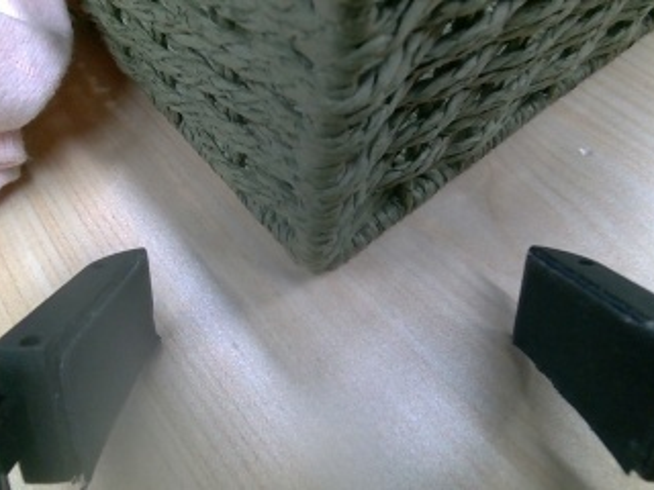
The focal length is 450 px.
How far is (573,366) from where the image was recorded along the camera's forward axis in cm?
8.4

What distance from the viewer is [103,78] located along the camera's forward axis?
17.4cm

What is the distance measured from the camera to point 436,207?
14.1cm

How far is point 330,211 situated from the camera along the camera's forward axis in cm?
10.7

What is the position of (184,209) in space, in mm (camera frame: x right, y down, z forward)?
(-46, -11, 140)

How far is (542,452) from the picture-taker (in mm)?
109

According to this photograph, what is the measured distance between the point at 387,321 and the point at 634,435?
60 mm

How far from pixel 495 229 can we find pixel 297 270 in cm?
6.0

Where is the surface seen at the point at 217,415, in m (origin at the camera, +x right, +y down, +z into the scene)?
(-0.028, 0.043, 0.110)

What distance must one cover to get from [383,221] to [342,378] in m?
0.047

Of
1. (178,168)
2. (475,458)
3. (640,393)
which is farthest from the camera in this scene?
(178,168)

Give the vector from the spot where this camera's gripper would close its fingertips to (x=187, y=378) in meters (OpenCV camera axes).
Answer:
(-0.038, 0.029, 0.002)

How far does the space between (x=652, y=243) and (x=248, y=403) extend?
12.0 cm

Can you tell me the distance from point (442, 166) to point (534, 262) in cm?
5.5

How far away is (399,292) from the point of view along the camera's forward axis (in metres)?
0.125

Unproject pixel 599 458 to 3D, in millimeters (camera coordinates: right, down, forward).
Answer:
(56, 44, 95)

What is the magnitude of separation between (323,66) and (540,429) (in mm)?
99

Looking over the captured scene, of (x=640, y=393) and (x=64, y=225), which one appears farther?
(x=64, y=225)

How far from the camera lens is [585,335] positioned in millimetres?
80

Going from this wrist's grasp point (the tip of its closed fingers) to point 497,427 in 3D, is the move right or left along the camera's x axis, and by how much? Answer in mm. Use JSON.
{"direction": "right", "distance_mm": 40}

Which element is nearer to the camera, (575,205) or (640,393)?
(640,393)

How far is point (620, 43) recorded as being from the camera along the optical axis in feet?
0.528

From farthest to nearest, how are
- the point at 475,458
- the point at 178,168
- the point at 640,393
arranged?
1. the point at 178,168
2. the point at 475,458
3. the point at 640,393

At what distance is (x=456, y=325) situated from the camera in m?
0.121

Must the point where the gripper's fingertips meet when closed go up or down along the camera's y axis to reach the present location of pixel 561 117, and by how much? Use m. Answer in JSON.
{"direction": "up", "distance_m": 0.050}

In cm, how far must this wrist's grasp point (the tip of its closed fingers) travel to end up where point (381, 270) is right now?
2.2
